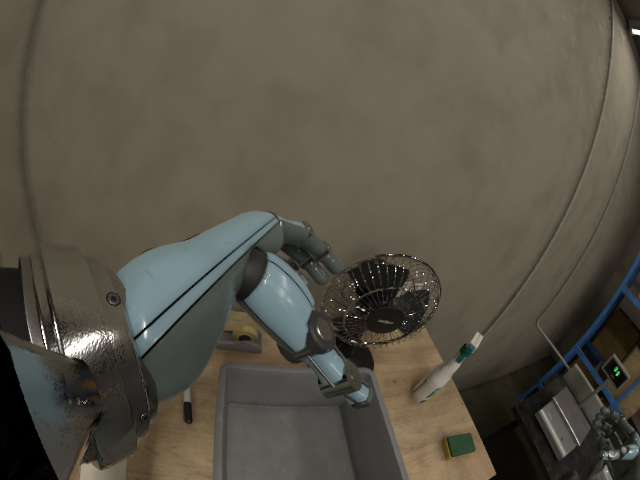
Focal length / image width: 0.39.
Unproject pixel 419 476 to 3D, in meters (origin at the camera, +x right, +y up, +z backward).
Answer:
(0.240, -0.570, -0.374)

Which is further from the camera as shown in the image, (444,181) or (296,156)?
(444,181)

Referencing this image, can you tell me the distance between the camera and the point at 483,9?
0.335m

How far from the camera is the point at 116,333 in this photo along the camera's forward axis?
3.9 cm

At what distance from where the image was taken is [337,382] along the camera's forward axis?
119mm

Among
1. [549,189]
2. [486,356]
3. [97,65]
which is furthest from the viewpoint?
[486,356]

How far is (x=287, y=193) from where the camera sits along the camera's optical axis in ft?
1.790

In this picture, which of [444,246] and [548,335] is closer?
[444,246]

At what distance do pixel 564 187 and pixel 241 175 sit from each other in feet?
3.932

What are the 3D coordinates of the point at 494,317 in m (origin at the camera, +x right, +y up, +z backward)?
(0.902, -0.400, -1.029)

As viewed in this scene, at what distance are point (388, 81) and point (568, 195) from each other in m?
0.986

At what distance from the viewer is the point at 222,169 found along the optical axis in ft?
1.615

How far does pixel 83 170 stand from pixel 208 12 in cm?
47.4

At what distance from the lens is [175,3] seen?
277mm

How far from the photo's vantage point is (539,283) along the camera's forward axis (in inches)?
38.64

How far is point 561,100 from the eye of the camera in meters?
0.470

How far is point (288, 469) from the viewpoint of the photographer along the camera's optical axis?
35.6 centimetres

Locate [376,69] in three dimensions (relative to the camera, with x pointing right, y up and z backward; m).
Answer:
(0.117, 0.353, -0.424)

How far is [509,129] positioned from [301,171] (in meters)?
0.607

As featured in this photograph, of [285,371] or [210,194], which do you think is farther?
[210,194]

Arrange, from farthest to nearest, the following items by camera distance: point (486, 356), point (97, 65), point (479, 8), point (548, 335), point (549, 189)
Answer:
point (548, 335) → point (486, 356) → point (549, 189) → point (479, 8) → point (97, 65)

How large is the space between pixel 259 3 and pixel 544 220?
46.70 inches

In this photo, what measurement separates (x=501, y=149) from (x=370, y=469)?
853mm
